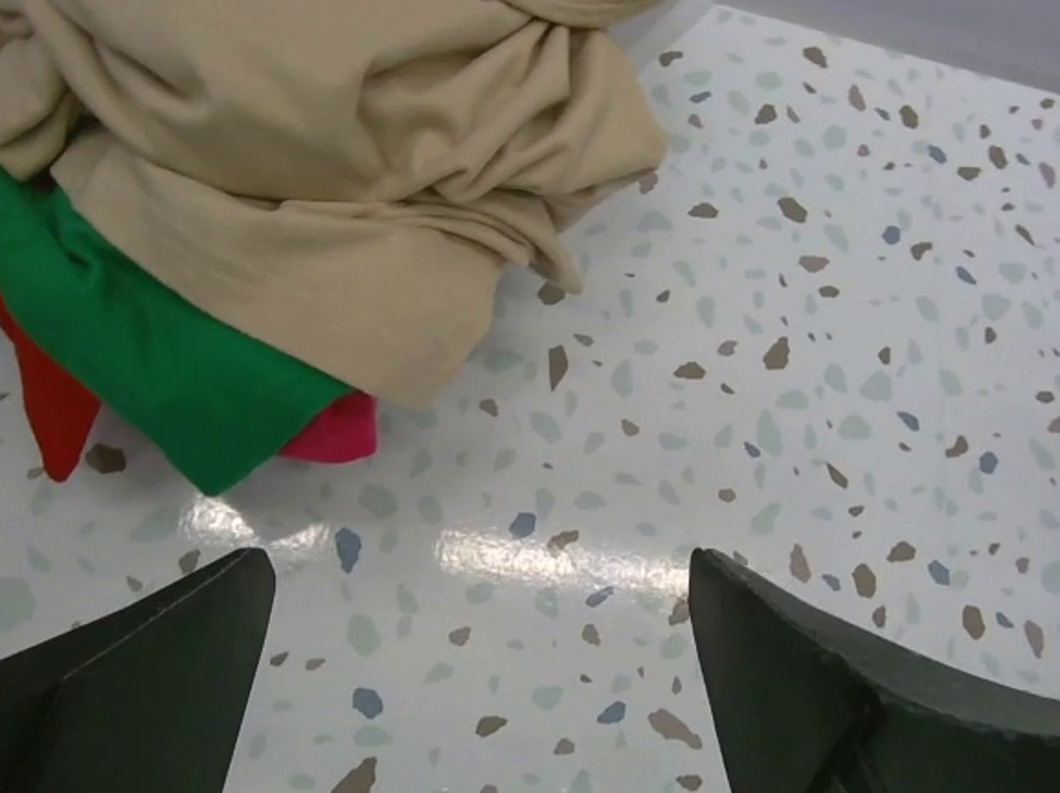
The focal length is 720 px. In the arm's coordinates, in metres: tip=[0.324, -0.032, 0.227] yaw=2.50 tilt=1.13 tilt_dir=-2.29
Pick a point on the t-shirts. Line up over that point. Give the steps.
T-shirts: pixel (342, 204)
Going straight down, the gripper lands at: (421, 614)
Gap right in the image ≈ -0.040 m
Gap up in the image ≈ 0.132 m
Image right, in the arm's axes = (cos(yaw), sin(yaw)) = (cos(2.50), sin(2.50)) = (-0.801, 0.598)
Image up, in the arm's axes = (-sin(yaw), cos(yaw)) = (-0.598, -0.801)
Move = gap right × image right + gap up × image up = -0.040 × (-0.801, 0.598) + 0.132 × (-0.598, -0.801) = (-0.047, -0.130) m
Goal = tip + move = (0.324, -0.032) + (-0.047, -0.130) = (0.277, -0.162) m
Distance to move = √((-0.047)² + (-0.130)²) = 0.138 m
Lined up already (within 0.02 m)? 0.138 ≥ 0.02, so no
